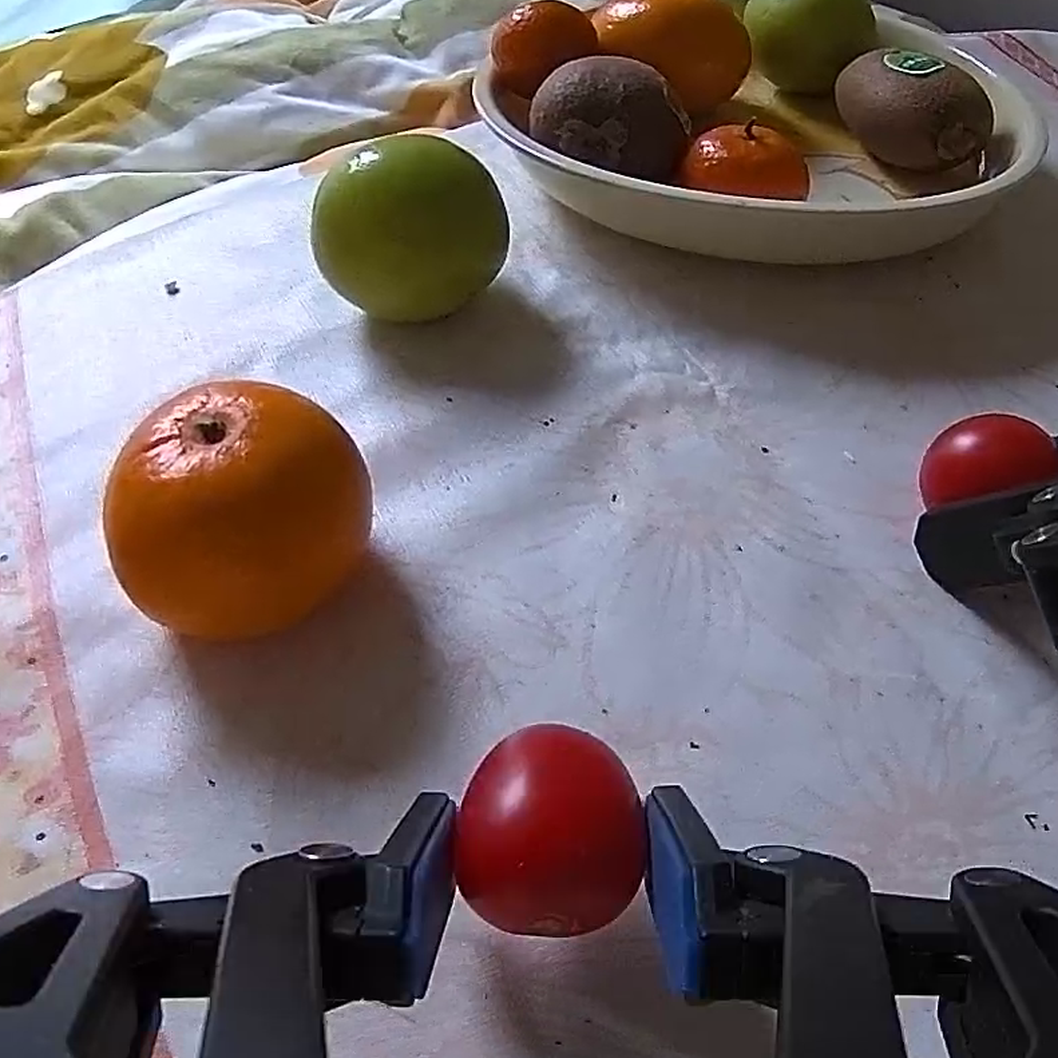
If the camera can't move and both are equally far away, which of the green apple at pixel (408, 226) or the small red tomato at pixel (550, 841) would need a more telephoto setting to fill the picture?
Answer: the small red tomato
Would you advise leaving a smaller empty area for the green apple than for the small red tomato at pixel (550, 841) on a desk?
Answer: no
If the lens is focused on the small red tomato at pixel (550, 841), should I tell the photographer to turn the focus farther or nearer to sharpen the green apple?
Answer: farther
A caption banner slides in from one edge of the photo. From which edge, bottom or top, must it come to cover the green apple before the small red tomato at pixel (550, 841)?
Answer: top
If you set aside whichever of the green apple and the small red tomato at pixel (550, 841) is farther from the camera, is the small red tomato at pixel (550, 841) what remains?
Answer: yes
